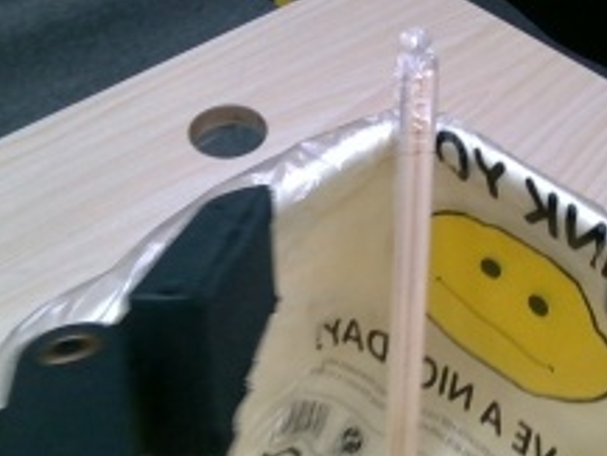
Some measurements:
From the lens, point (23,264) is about 0.340 metres away.
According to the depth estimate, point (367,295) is 0.241 metres from the camera.
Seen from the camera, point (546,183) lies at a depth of 0.175 metres.
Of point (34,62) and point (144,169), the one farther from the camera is point (34,62).
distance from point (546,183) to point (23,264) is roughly 0.274 metres
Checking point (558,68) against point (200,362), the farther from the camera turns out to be point (558,68).
